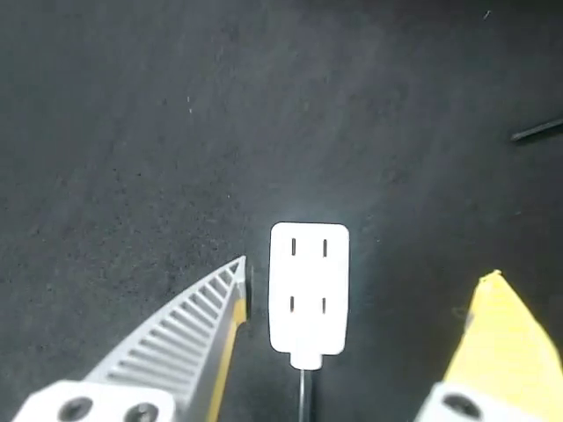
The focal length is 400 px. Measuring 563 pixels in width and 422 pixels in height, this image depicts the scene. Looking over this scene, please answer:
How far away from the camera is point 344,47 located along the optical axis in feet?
0.564

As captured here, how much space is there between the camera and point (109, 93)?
176mm

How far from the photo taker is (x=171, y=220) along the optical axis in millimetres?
169

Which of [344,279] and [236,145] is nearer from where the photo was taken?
[344,279]

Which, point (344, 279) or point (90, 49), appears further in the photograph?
point (90, 49)

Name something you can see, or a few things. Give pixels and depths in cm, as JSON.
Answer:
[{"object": "white outlet block", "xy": [308, 290], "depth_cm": 13.9}]

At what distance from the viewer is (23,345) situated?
168mm

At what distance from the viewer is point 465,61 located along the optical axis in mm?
168

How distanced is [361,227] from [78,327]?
4.90 inches

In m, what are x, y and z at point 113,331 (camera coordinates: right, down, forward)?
(-0.065, 0.052, 0.166)

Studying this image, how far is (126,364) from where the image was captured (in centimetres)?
8.3

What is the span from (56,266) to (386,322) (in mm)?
138

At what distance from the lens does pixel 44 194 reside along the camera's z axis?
17.3 centimetres

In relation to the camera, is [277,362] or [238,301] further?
[277,362]

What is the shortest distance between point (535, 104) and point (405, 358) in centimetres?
11.6

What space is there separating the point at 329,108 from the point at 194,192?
67mm

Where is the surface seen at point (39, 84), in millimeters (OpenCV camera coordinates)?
(-103, -54, 178)

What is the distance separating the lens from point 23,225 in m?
0.173
